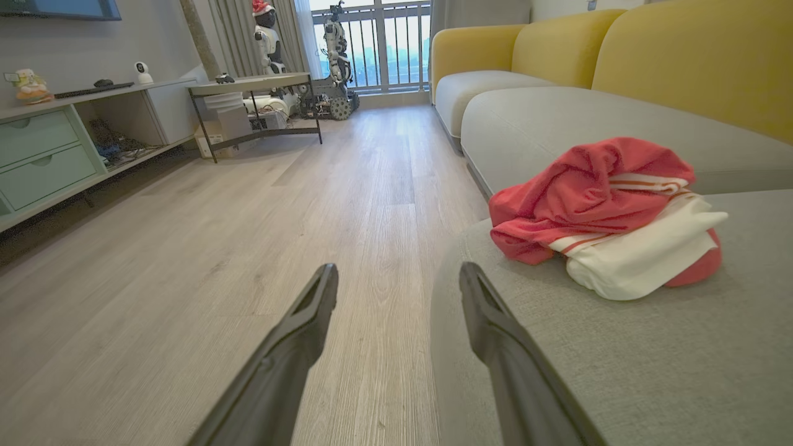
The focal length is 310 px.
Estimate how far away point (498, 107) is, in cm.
112.3
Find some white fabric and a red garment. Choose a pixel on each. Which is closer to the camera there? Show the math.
White fabric: pixel (623, 267), depth ≈ 23.5 cm
Red garment: pixel (568, 203), depth ≈ 26.0 cm
Compare the depths: 23.5 < 26.0
Closer to the camera: white fabric
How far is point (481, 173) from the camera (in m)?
1.164
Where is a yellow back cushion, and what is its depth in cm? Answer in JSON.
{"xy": [697, 53], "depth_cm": 86.3}
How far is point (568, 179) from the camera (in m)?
0.269
